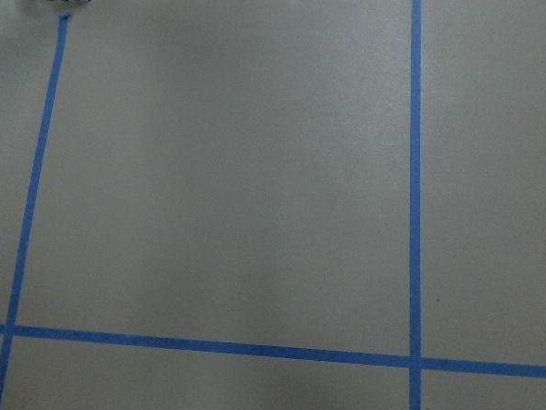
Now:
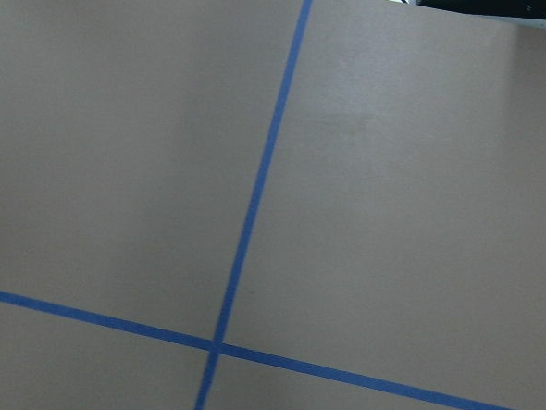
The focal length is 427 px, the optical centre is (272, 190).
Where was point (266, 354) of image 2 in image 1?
[494, 365]
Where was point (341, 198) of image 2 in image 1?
[528, 188]
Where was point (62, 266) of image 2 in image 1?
[259, 308]
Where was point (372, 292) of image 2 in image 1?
out of view
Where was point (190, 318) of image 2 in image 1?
[404, 340]
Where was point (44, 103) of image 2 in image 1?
[202, 150]
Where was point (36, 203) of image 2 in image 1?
[218, 250]
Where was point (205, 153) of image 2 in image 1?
[375, 168]
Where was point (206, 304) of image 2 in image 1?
[417, 323]
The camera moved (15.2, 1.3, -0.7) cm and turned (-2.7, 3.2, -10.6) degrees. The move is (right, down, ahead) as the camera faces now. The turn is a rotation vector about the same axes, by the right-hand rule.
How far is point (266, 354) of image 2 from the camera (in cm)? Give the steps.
Same point in image 1: (494, 365)
Lens distortion: small
Without the rotation = (494, 365) rotated by (2.7, -3.2, 10.6) degrees = (429, 372)
Shift in x = 429 - 266 = 163 px
Pixels from centre = 429 - 272 = 157 px
Depth = (focal length * move right - pixels from centre * move ahead) / shift = (427 * 15.2 - 157 * (-0.7)) / 163 = (6490.4 - (-109.9)) / 163 = 6600.3 / 163 = 40.5 cm
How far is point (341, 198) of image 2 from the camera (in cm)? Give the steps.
Same point in image 1: (528, 188)
Lens distortion: small
Without the rotation = (528, 188) rotated by (2.7, -3.2, 10.6) degrees = (494, 212)
Shift in x = 494 - 341 = 153 px
Pixels from centre = 494 - 272 = 222 px
Depth = (focal length * move right - pixels from centre * move ahead) / shift = (427 * 15.2 - 222 * (-0.7)) / 153 = (6490.4 - (-155.4)) / 153 = 6645.8 / 153 = 43.4 cm
